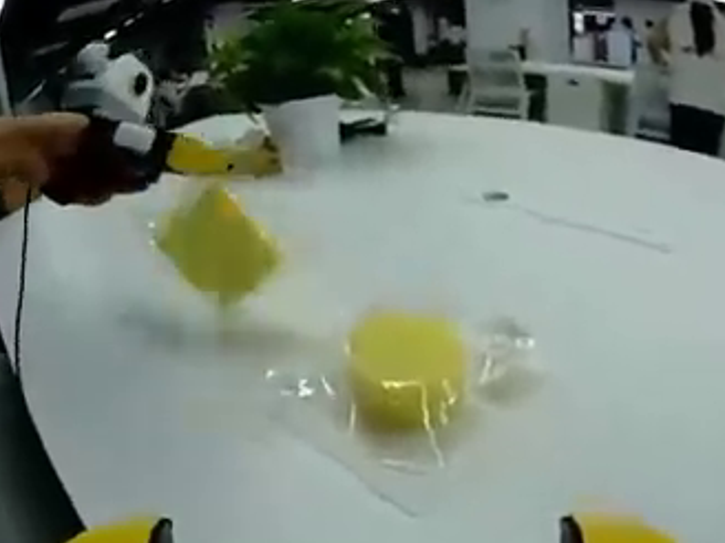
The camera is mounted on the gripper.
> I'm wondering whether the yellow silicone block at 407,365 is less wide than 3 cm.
no
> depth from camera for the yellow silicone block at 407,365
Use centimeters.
28.2 cm
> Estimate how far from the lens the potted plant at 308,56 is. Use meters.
0.742 m
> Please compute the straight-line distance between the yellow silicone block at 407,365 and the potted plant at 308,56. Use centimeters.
69.2 cm
